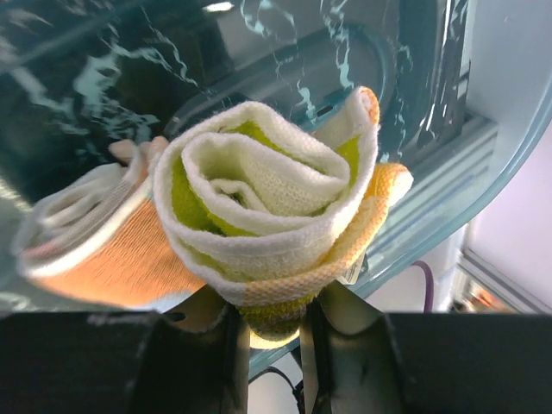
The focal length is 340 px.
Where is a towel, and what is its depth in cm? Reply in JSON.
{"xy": [271, 207], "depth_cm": 8.6}
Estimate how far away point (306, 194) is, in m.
0.081
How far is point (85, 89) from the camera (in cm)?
15.8
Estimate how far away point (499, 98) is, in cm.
36.7
